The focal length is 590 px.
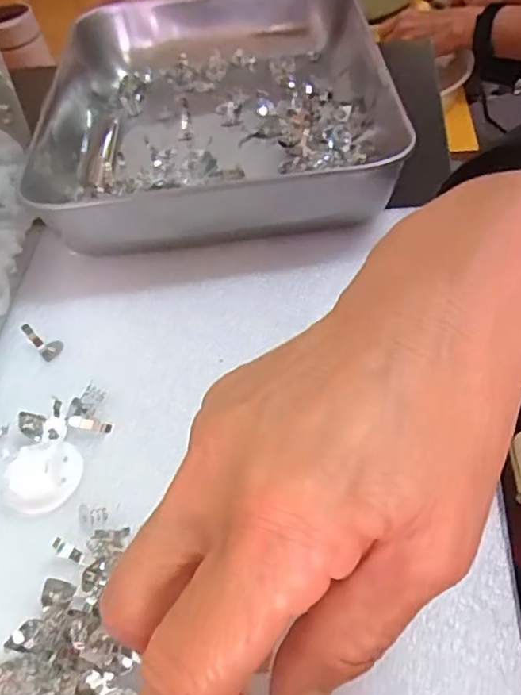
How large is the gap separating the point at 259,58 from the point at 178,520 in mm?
424

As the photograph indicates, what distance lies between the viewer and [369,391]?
0.128m

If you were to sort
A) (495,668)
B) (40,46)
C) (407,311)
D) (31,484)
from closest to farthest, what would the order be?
(407,311)
(495,668)
(31,484)
(40,46)

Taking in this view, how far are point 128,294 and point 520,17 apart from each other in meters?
0.697

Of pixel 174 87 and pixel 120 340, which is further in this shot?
pixel 174 87

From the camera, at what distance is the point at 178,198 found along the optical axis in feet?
0.930

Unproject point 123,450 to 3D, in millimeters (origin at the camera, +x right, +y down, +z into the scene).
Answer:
(-59, 44, 254)

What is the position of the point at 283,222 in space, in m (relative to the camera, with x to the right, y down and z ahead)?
(0.012, -0.063, 0.304)

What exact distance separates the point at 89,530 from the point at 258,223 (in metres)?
0.167

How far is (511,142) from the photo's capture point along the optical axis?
0.170 meters

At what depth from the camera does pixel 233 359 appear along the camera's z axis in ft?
0.899

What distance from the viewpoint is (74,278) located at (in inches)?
12.46

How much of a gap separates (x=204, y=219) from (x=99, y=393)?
0.099 m

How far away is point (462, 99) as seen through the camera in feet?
2.738

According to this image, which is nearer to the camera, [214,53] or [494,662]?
[494,662]

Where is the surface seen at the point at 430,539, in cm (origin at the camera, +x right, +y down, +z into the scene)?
(3.8, 4.3, 12.8)

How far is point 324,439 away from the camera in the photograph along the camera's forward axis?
4.73 inches

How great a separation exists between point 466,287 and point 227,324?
0.520ft

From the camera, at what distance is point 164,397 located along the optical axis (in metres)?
0.269

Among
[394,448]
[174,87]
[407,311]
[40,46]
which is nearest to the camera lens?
[394,448]

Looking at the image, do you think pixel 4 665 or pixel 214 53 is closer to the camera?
pixel 4 665

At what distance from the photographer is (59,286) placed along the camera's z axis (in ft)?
1.032

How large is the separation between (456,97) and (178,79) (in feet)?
1.724
